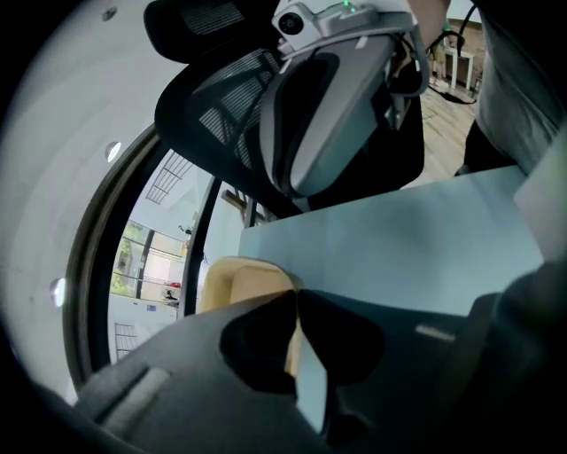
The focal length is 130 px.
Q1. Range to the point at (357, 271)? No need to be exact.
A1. 16 cm

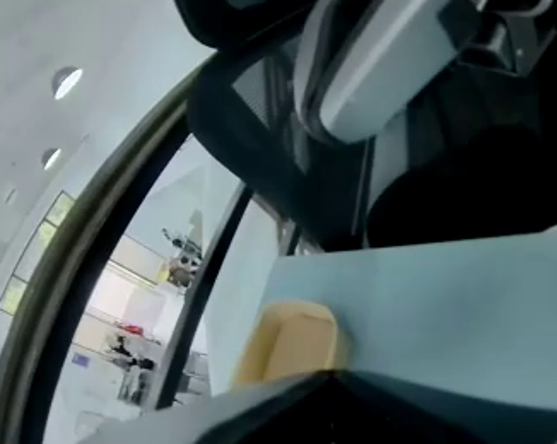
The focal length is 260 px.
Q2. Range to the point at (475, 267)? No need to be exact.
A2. 22 cm

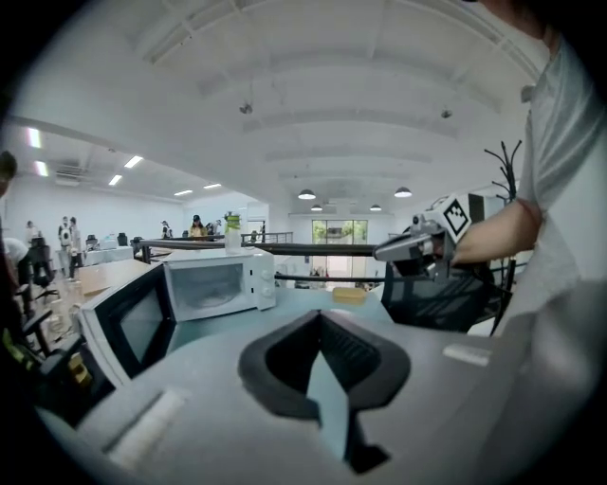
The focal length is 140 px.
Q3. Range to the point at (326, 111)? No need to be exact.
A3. 258 cm

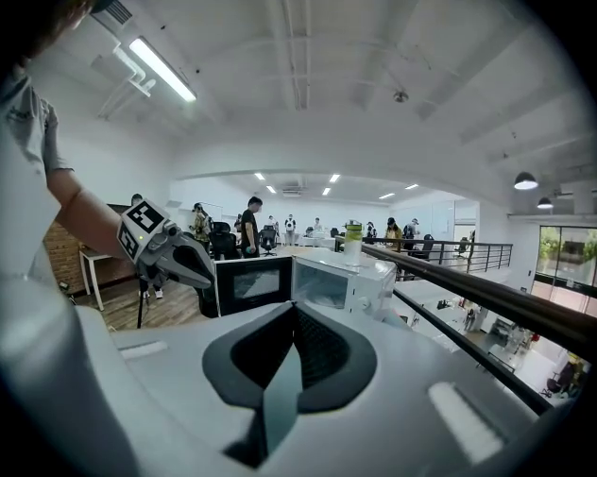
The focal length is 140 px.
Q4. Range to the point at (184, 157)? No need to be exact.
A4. 243 cm

